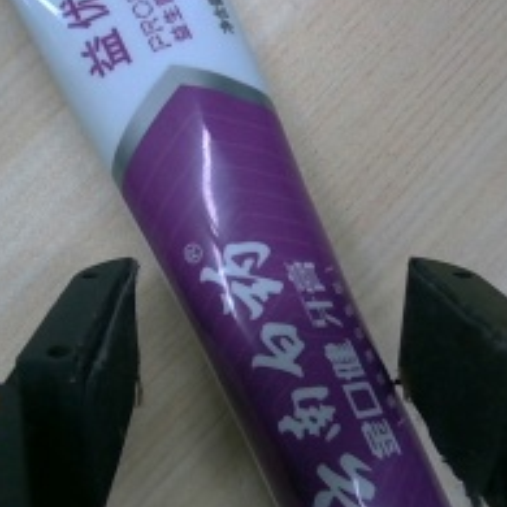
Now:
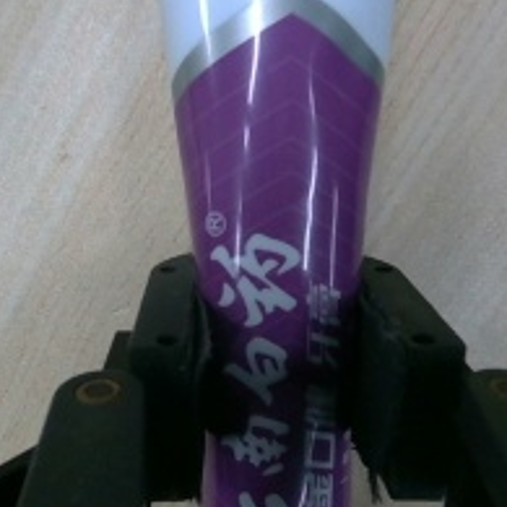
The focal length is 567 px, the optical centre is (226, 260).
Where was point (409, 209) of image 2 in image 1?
[394, 272]
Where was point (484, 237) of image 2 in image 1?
hidden
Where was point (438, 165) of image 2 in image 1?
[421, 240]
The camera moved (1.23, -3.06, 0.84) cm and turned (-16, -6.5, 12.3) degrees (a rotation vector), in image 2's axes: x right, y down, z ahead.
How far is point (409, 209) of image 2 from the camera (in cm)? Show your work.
Match in image 1: (394, 272)
Lens distortion: small
Without the rotation = (394, 272) rotated by (16, 6.5, -12.3) degrees = (457, 61)
Disparity in y = 61 - 209 = -148 px
Pixels from centre = 61 - 260 = -199 px
Depth = (focal length * move down - pixels from centre * move ahead) / disparity = (567 * (-3.06) - (-199) * 0.84) / (-148) = (-1735.02 - (-167.16)) / (-148) = -1567.86 / (-148) = 10.6 cm
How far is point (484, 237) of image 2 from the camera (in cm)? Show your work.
Match in image 1: hidden, so can't triangulate
Depth ~ 10.7 cm
